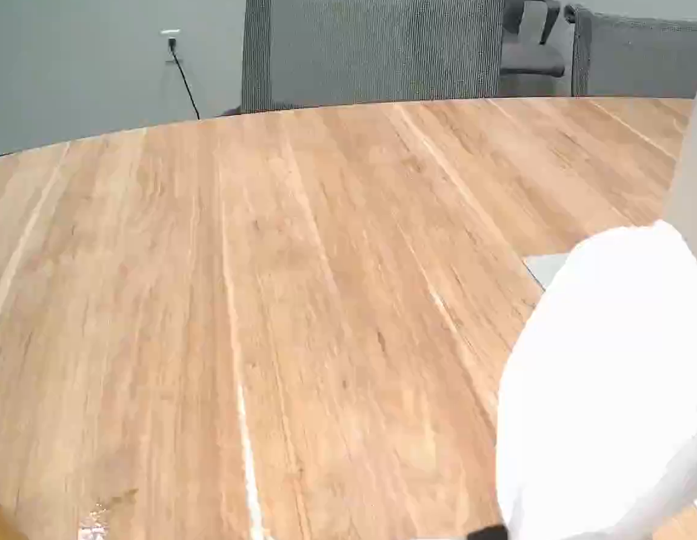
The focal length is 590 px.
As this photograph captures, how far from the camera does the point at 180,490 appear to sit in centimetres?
36.2

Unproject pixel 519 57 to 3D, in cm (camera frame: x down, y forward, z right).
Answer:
(-83.3, 228.0, 62.8)

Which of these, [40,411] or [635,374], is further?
[40,411]

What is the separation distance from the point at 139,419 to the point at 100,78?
2468 millimetres

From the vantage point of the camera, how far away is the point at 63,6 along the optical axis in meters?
2.398

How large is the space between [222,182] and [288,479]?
0.444 m

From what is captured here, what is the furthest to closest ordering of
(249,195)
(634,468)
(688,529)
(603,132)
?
1. (603,132)
2. (249,195)
3. (688,529)
4. (634,468)

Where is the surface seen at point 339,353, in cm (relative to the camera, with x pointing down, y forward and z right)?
(6.1, 46.1, -1.0)

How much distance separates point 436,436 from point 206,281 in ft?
0.874

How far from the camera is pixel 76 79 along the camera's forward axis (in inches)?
100.41

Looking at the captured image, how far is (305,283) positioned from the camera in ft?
1.794

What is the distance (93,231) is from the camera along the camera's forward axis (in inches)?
25.40

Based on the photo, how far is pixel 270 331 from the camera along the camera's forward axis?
0.488 meters

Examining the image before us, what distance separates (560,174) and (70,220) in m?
0.565

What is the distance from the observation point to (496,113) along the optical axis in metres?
0.946

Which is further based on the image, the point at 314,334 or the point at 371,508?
the point at 314,334

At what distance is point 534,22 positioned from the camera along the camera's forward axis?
8.132ft
